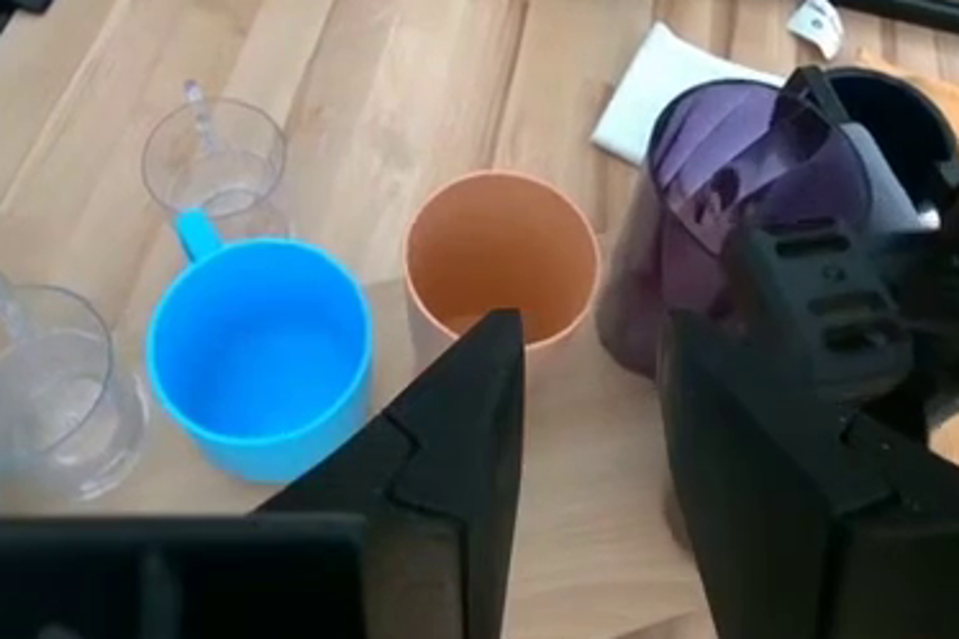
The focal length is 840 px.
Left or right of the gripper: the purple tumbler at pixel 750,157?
The side of the gripper that the purple tumbler at pixel 750,157 is on is the right.
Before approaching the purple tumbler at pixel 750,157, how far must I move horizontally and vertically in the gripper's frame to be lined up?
The alignment correction needed for the purple tumbler at pixel 750,157 in the gripper's own frame is 3.4 inches to the right and 2.1 inches down.
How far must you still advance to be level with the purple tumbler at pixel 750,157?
Moving straight along its axis, the tool tip reaches the level of the purple tumbler at pixel 750,157 after 9.5 inches.
